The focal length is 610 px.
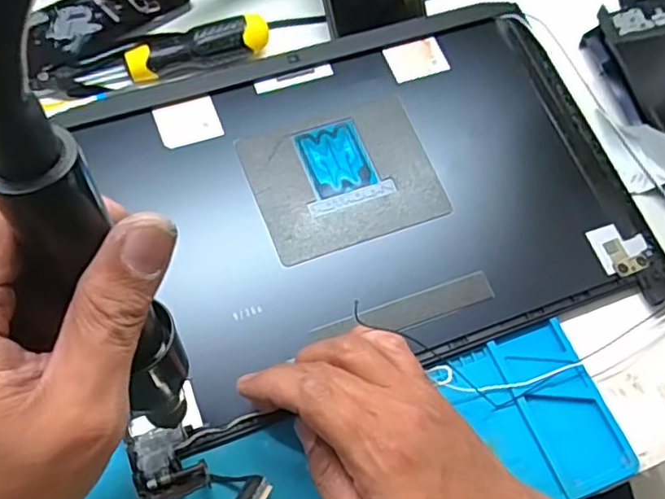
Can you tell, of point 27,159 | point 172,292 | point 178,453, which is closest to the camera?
point 27,159

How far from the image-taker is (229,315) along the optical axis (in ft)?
1.208

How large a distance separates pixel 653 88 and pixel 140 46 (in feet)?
1.562

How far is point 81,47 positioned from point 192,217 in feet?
0.563

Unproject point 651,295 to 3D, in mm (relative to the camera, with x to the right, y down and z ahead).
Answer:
(208, 31, 405)

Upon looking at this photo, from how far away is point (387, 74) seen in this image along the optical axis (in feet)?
1.495

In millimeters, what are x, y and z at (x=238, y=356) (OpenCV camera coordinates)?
(-56, 65, 359)

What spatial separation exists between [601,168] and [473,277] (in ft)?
0.434

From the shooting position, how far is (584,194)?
1.425 feet

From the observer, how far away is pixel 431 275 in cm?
39.5

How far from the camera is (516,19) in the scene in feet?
1.598

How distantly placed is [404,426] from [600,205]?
241 millimetres

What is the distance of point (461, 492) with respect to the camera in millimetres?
277

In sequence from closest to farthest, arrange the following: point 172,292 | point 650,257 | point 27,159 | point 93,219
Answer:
point 27,159
point 93,219
point 172,292
point 650,257

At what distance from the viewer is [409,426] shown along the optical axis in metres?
0.282

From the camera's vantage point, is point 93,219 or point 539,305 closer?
point 93,219

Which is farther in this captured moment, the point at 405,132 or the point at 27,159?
the point at 405,132

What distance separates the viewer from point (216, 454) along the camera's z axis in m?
0.335

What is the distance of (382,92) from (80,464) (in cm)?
34.0

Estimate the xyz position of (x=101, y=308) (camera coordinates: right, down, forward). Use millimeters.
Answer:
(-72, 18, 186)

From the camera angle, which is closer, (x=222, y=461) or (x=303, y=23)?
(x=222, y=461)

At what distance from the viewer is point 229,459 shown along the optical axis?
335mm

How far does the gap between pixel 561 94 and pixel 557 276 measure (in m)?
0.146
